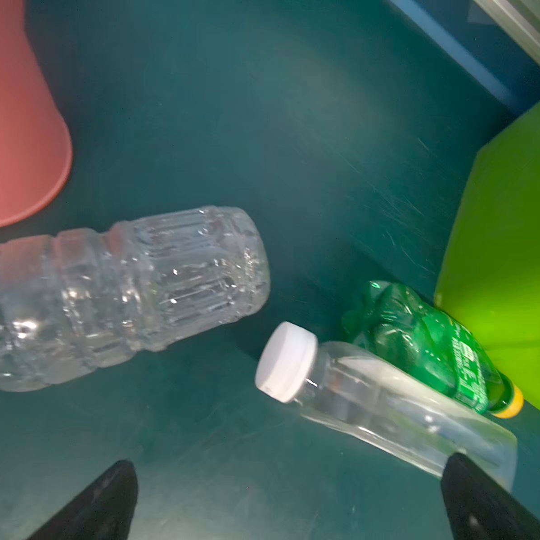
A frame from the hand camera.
Prompt: After a vertical cut through the gripper's center, which piece, right or left, should I keep to get rid of the white-capped bottle at (375, 398)?
Response: Left.

Prompt: From the camera's perspective, should a hand pushing the white-capped bottle at (375, 398) sideways away from the gripper start on its right or left side?
Response: Left.

Prompt: Reading the photo right to left like a line of Arabic text, do you come to the crumpled green bottle at (430, 346) after or before the photo's centre?
Response: Before.

